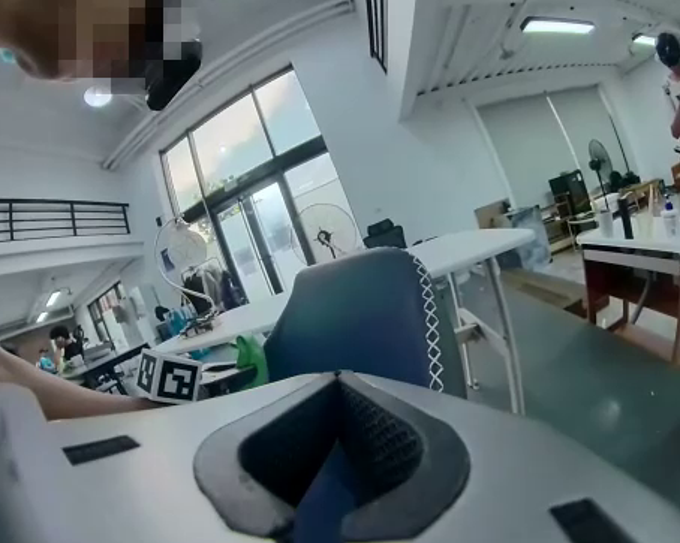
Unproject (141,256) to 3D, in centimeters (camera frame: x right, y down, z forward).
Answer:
(-439.2, -29.7, 406.9)

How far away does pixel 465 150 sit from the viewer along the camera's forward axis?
9.465ft

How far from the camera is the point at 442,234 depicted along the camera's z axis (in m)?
3.14

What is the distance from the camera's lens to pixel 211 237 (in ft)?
13.06

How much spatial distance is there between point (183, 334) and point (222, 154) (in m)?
4.33

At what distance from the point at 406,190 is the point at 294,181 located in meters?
1.87

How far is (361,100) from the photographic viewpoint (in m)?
3.01

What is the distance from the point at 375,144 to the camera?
10.185 ft

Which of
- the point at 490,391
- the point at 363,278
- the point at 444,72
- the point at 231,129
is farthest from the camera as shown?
the point at 231,129

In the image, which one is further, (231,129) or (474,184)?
(231,129)

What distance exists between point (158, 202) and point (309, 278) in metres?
5.26

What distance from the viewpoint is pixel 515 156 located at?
280.9 centimetres

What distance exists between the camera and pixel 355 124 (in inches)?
122.18

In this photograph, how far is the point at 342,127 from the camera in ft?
10.35

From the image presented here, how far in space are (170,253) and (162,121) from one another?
16.639 feet

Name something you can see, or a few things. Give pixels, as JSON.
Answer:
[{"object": "chair", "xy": [358, 313]}]

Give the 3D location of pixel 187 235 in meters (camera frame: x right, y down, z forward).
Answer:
(-0.499, -0.115, 0.658)

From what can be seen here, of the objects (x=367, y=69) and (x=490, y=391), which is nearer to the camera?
(x=490, y=391)
